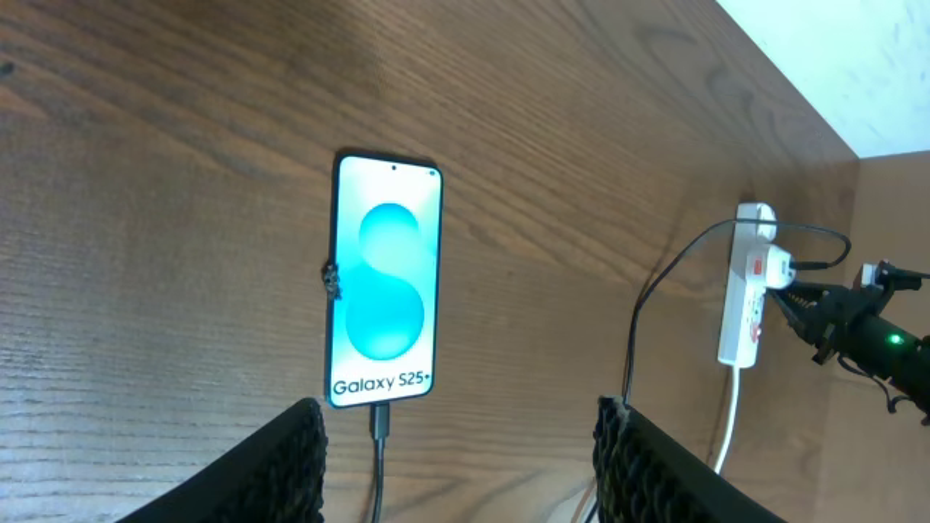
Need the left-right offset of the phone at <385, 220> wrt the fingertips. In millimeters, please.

52 mm to the left, more or less.

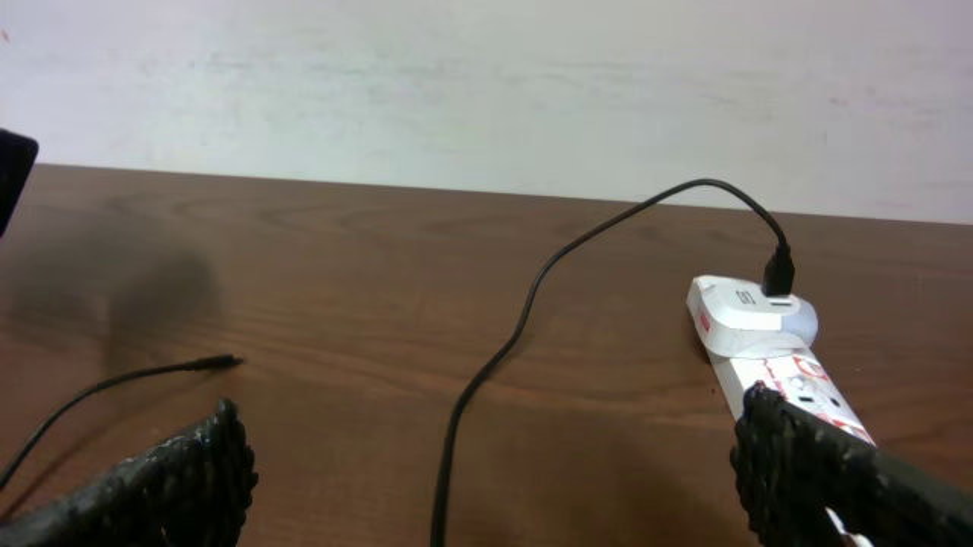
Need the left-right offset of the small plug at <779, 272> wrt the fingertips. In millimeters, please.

197 mm to the right, more or less.

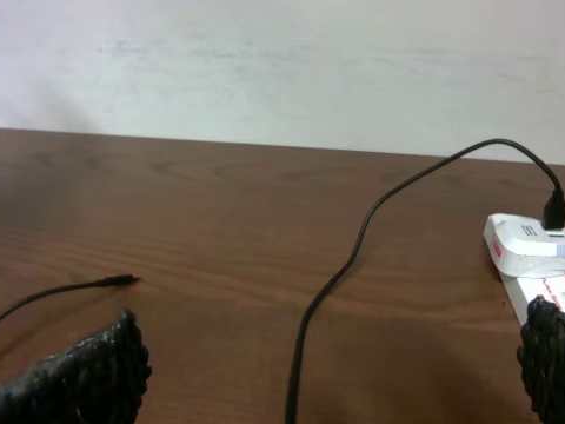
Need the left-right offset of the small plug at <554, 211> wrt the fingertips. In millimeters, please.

198 mm to the right, more or less.

